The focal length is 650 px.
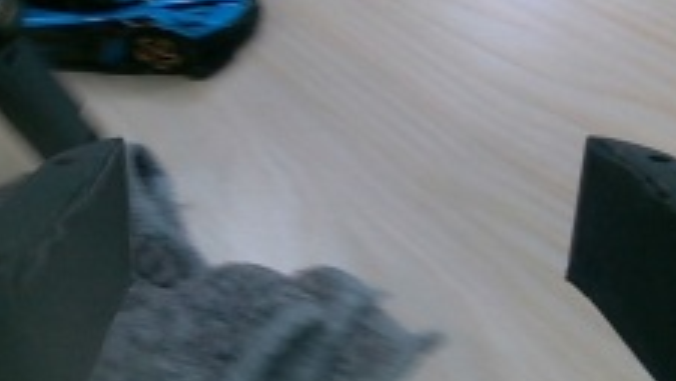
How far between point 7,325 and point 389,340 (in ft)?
0.33

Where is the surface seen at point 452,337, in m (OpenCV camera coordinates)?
(0.031, 0.040, 0.183)

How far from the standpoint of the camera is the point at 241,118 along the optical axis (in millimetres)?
235

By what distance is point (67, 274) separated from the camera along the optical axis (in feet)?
0.24

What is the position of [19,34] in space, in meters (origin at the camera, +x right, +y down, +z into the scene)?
(-0.079, -0.039, 0.154)

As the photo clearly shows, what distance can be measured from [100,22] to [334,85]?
9.2 cm

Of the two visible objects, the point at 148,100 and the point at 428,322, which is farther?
the point at 148,100

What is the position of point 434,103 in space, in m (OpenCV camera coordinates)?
(0.034, -0.032, 0.235)

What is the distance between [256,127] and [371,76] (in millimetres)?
48

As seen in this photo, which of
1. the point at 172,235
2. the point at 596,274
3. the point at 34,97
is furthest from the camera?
the point at 172,235

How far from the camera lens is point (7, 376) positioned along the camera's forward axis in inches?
2.59

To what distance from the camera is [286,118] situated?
234mm

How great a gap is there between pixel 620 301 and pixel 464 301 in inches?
3.79

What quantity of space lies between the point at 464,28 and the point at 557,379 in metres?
0.14

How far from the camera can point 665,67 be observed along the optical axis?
24.1 centimetres

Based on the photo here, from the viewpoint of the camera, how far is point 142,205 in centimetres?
18.3

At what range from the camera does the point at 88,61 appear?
9.79 inches

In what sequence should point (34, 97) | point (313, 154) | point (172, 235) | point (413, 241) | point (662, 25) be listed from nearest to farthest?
point (34, 97)
point (172, 235)
point (413, 241)
point (313, 154)
point (662, 25)

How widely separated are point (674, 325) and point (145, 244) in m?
0.13

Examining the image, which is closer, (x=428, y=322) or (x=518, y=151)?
(x=428, y=322)

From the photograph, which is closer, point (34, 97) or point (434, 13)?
point (34, 97)

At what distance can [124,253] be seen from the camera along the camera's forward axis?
0.304 feet

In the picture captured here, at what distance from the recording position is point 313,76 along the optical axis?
247 mm
